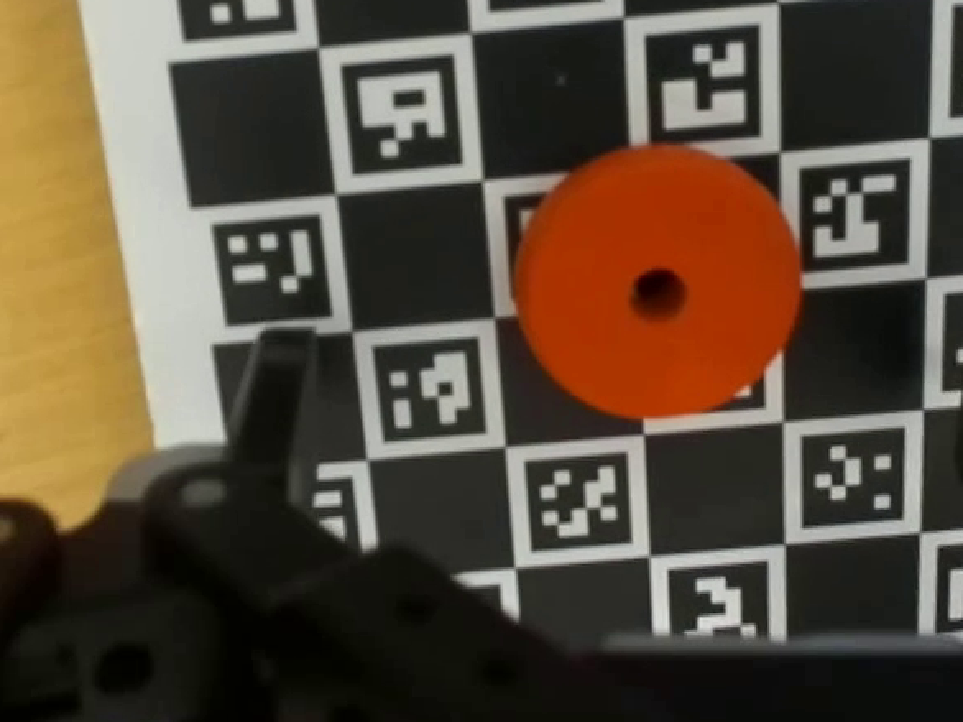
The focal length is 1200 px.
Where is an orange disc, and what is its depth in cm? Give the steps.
Location: (654, 270)
Edges: (517, 295), (800, 267)
Span in pixels = sqrt((800 - 517)^2 + (295 - 267)^2) = 284 px
Real span: about 3.7 cm
Distance = focal length * real span / span in pixels = 1200 * 3.7 / 284 = 15.6 cm
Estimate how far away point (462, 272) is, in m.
0.168
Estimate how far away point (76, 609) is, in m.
0.108
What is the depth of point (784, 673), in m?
0.093
